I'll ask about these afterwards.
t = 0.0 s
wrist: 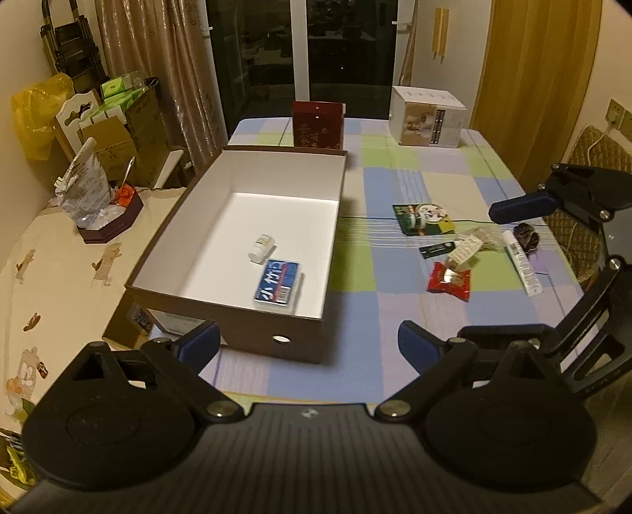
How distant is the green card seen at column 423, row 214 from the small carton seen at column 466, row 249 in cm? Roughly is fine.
About 14 centimeters.

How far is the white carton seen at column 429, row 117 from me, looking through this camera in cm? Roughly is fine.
About 68 centimeters.

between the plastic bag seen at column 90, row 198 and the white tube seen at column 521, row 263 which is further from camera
The plastic bag.

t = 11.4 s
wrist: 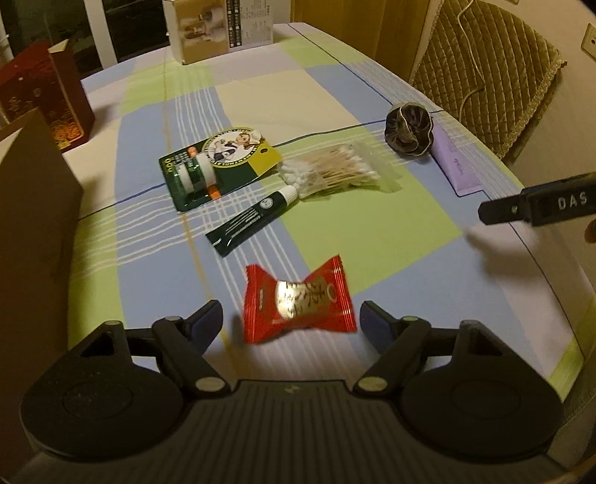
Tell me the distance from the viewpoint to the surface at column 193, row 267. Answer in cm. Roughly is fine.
About 20 centimeters.

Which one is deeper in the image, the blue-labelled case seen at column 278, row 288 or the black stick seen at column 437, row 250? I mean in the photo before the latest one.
The black stick.

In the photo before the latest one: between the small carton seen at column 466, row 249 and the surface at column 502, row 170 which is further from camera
The surface at column 502, row 170.

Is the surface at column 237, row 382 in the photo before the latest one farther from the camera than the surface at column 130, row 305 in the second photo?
Yes.

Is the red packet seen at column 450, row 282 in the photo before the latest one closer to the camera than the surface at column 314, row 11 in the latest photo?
Yes.

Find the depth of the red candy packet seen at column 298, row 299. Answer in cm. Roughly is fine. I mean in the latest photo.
About 17 centimeters.

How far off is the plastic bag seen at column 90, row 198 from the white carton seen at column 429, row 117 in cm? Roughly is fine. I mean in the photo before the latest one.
About 123 centimeters.

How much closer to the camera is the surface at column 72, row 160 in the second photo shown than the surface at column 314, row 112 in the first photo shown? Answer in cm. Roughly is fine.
28 centimeters.

